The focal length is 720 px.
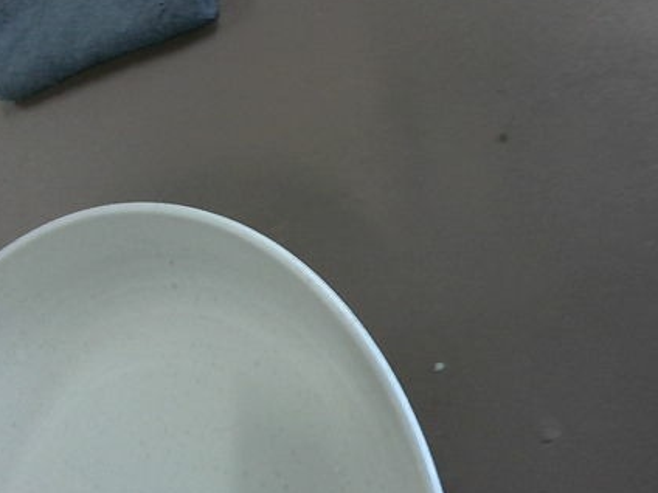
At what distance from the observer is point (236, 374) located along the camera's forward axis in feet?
0.706

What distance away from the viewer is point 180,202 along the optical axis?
28.4 centimetres

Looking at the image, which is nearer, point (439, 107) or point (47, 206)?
point (439, 107)

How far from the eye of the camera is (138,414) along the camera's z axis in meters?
0.228

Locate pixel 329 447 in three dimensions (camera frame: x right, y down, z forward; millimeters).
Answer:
(0, 55, 202)

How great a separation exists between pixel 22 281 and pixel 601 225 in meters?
0.174

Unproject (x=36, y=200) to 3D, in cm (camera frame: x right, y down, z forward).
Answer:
(-12.6, -2.0, 32.1)

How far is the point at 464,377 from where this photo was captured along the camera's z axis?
218 millimetres

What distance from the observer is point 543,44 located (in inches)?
8.92

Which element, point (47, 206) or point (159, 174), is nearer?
point (159, 174)

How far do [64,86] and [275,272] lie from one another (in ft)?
0.591

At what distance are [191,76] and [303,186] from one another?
0.246 ft

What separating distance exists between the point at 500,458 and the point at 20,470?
0.152 meters

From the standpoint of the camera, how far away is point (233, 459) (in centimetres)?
21.4

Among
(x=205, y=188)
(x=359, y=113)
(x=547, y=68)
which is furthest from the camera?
(x=205, y=188)

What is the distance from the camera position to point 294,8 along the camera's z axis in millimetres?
277

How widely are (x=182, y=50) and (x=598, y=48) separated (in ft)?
0.549

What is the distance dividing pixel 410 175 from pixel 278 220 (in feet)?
0.171

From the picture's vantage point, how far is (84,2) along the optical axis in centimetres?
32.1

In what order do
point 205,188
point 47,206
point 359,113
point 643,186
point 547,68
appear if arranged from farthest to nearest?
point 47,206 → point 205,188 → point 359,113 → point 547,68 → point 643,186

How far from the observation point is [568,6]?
22.5 cm

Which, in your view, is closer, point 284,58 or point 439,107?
point 439,107

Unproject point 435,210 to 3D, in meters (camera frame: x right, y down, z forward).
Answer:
(0.035, -0.012, 0.233)
